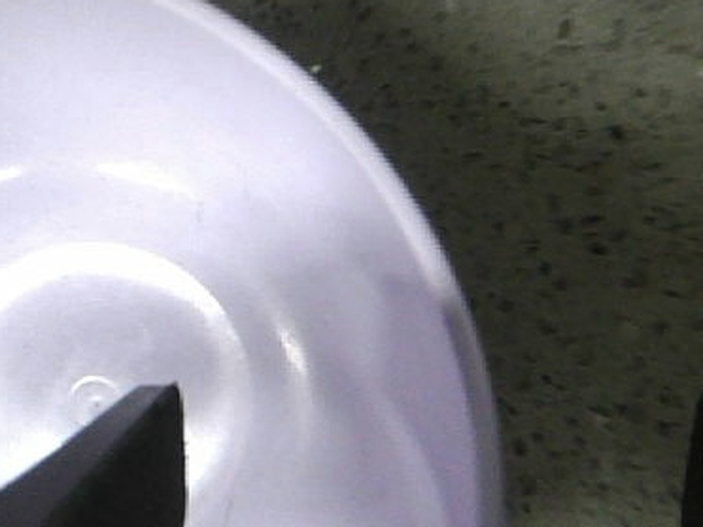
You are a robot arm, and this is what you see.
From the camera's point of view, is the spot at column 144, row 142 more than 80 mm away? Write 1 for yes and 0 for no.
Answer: 1
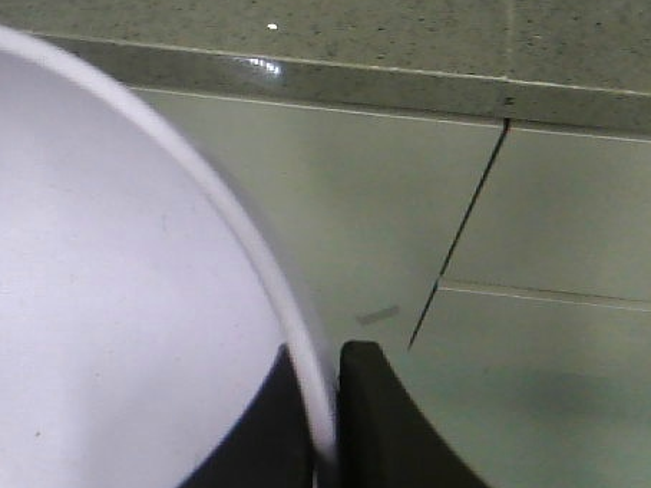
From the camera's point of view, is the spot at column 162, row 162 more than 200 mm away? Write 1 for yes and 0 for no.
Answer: 0
